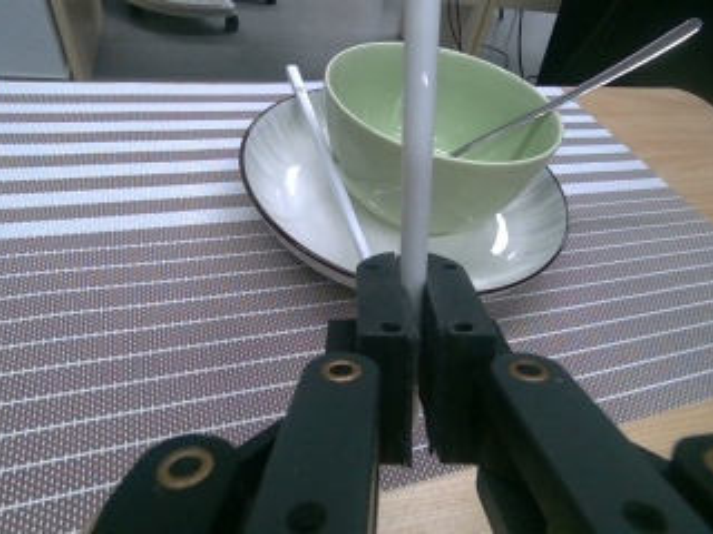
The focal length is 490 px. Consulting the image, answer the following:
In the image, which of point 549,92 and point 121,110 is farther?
point 549,92

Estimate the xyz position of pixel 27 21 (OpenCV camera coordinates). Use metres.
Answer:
(-0.785, -0.588, 1.146)

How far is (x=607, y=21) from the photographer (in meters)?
1.209

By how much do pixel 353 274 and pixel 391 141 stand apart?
0.058 m

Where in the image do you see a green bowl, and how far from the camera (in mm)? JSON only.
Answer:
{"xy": [491, 167], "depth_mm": 201}

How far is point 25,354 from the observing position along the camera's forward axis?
0.190 meters

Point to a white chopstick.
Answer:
(420, 134)

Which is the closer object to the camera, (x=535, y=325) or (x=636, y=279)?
(x=535, y=325)

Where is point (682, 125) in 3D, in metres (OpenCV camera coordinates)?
(0.299, -0.130, 0.439)

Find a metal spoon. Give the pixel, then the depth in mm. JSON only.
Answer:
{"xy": [598, 81], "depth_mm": 245}

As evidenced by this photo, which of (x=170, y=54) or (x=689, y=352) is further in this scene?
(x=170, y=54)

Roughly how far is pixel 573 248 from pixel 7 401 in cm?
29.0

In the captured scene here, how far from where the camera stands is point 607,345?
24.2cm

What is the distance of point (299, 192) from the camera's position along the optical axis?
0.272 m

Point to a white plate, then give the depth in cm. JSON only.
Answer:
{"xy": [268, 156], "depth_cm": 27.2}

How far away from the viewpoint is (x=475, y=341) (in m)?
0.077

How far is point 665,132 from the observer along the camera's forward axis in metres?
0.423

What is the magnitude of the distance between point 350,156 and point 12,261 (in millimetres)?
162

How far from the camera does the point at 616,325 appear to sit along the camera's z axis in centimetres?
25.2

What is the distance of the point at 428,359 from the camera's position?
0.087 metres

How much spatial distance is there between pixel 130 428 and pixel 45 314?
67 mm
